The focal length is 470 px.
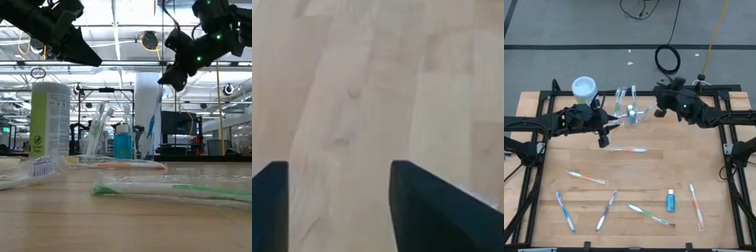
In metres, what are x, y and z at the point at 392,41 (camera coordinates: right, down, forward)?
(0.012, -0.082, 0.454)

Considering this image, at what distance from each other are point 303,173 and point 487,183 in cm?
13.5

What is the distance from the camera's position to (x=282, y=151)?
378mm

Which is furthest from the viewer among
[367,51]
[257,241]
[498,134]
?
[367,51]

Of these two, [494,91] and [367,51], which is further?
[367,51]

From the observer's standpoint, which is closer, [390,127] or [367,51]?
[390,127]

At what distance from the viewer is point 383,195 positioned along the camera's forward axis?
1.143 ft

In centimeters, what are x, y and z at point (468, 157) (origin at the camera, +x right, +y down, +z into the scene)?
(6.5, 2.3, 36.6)

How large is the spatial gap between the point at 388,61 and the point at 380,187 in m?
0.14

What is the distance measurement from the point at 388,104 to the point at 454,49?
3.45 inches

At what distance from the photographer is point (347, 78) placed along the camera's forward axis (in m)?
0.43

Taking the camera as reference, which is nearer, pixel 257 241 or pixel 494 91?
pixel 257 241

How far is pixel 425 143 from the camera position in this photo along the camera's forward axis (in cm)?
37.6

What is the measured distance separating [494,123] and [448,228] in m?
0.32

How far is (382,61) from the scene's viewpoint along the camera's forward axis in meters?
0.44

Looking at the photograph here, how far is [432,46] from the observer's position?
445 mm

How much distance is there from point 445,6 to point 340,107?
0.16m

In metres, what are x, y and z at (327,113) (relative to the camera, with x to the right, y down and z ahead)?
(-0.044, -0.011, 0.401)

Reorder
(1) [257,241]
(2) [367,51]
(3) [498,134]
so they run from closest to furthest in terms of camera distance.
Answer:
(1) [257,241] → (3) [498,134] → (2) [367,51]

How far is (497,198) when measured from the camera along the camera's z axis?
34.4 cm

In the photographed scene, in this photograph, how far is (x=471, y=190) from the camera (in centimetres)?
34.8

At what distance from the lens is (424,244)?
88mm
